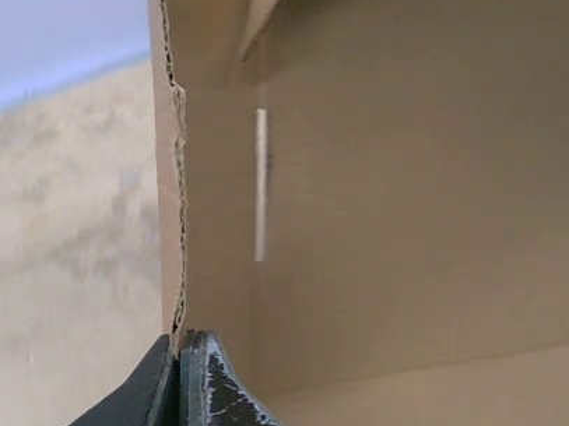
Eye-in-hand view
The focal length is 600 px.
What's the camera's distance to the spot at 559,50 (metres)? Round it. around 0.30 m
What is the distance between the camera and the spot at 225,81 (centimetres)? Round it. around 22 cm
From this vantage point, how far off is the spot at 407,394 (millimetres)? around 269 mm
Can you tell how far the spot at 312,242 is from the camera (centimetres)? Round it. around 25 cm
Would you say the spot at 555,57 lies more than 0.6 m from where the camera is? no
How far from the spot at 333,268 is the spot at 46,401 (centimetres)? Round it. around 19 cm
